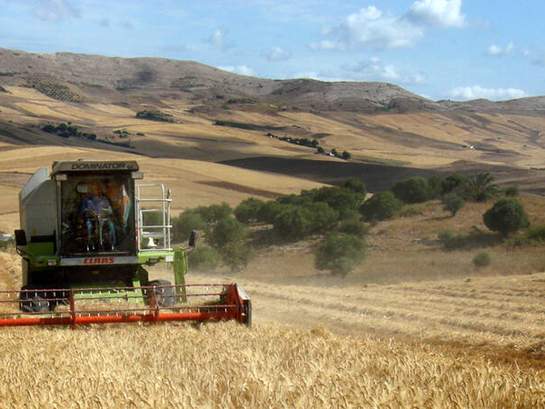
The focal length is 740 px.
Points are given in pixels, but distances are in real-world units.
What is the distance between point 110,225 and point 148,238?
0.93 m

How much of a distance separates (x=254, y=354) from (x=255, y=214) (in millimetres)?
41338

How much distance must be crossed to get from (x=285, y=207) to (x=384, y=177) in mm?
27842

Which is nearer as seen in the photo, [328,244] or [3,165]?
[328,244]

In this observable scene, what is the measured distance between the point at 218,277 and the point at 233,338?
22104 mm

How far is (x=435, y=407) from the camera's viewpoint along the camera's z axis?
535cm

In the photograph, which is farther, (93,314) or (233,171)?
(233,171)

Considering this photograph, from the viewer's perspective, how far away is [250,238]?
1803 inches

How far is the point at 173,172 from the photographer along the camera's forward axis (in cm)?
6926

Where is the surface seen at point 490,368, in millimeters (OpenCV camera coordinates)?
(2072, 1557, 7131)

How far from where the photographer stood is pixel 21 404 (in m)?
5.65

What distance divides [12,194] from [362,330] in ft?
146

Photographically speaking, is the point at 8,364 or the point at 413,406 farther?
the point at 8,364

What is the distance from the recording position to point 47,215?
13.7 meters

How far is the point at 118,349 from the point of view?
855 centimetres

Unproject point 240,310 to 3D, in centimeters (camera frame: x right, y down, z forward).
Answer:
(-47, 154, 1078)

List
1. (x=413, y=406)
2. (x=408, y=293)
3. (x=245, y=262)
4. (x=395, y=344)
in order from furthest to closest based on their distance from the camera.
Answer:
(x=245, y=262) → (x=408, y=293) → (x=395, y=344) → (x=413, y=406)

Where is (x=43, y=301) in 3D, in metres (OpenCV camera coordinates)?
(-3.52, 1.49, 11.20)

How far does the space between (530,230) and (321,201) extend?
15.6 metres

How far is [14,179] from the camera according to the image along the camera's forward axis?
188ft

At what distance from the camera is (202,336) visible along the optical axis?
9.54m

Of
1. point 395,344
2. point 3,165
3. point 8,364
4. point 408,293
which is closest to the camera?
point 8,364

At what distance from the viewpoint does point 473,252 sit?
38.3 metres
